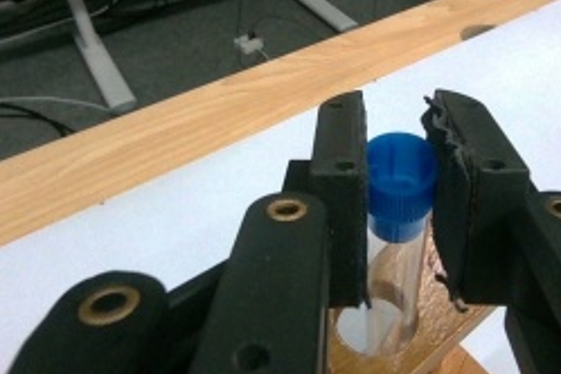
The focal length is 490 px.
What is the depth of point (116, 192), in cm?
30.5
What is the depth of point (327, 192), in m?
0.076
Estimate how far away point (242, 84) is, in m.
0.398
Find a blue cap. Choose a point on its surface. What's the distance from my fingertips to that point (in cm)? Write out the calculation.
Where the fingertips would meet: at (393, 150), depth ≈ 11.4 cm
Blue cap: at (402, 165), depth ≈ 8.9 cm
Forward = object depth − fingertip depth = 8.9 − 11.4 = -2.5 cm
Right of the fingertips ≈ 0.0 cm
Down from the fingertips ≈ 0.1 cm
Total distance = √(forward² + right² + down²) = √((-2.5)² + 0.0² + 0.1²) = 2.5 cm
